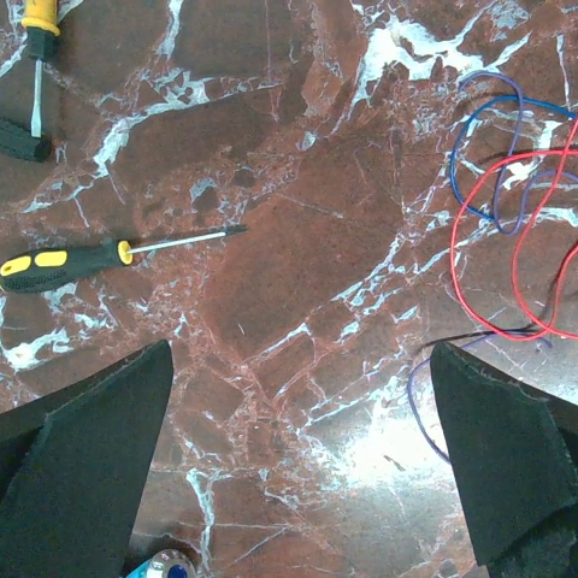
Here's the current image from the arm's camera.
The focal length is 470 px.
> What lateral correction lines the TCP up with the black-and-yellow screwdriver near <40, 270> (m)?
0.150 m left.
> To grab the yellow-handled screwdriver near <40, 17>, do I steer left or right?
Left.
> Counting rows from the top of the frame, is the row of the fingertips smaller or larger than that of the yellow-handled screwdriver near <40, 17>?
Larger.
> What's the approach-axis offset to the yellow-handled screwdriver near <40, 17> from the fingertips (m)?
0.205 m.
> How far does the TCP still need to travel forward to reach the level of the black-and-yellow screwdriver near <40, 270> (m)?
0.106 m.
